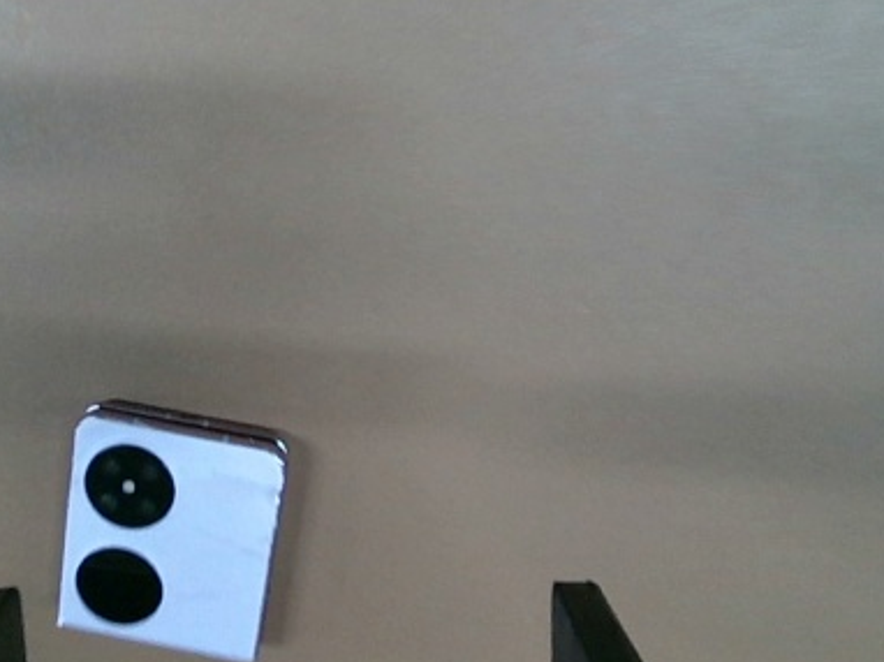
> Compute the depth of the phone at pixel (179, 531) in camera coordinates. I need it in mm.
about 304 millimetres
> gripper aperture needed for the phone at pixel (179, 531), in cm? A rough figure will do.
about 7 centimetres
